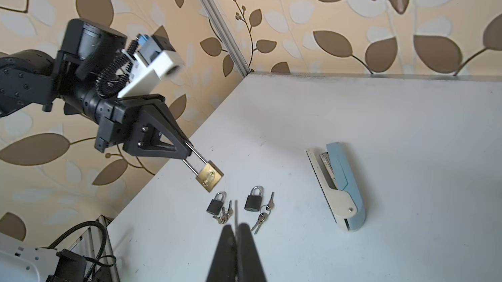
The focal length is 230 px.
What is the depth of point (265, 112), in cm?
69.3
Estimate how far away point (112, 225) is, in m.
0.677
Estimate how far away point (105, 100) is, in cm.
29.7
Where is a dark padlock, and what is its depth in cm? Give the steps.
Position in the image: (216, 203)
Edges: (212, 214), (222, 192)
Apparent size = √((222 − 212)² + (214 − 192)²) = 24 px
Physical size ≈ 5.3 cm
Depth = focal length × physical size / apparent size = 230 × 5.3 / 24 = 50.8 cm
